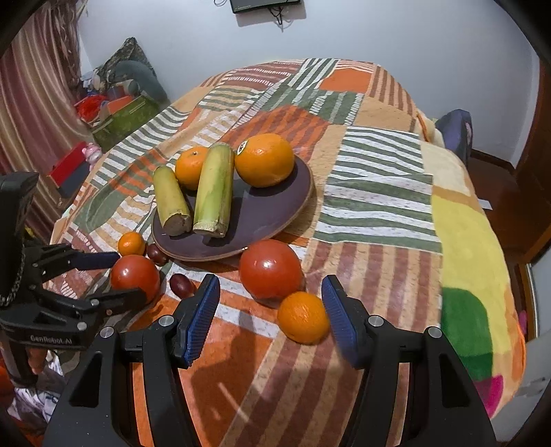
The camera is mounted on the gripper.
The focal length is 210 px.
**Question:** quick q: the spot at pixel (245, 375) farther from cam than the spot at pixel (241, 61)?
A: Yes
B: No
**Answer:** B

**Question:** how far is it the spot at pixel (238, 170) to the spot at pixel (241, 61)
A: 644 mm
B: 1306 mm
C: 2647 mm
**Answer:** B

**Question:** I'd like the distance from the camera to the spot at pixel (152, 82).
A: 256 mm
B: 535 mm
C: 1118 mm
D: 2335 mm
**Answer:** C

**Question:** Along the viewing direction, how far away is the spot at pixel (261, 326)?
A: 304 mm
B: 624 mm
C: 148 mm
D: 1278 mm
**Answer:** C

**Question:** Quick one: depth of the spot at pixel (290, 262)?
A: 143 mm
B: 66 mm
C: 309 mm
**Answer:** A

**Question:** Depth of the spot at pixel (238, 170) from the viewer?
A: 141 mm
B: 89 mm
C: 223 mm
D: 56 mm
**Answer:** C

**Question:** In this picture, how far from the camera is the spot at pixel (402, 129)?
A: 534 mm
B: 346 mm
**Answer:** B

